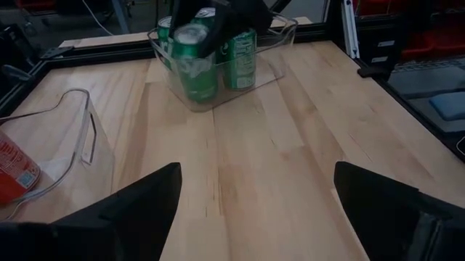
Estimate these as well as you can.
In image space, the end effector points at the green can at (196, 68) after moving up.
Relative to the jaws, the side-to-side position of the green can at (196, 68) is 68 mm to the left.
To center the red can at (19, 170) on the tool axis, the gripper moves 281 mm to the left and 90 mm down.
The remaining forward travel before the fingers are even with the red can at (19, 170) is 162 mm.
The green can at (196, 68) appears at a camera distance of 356 mm.
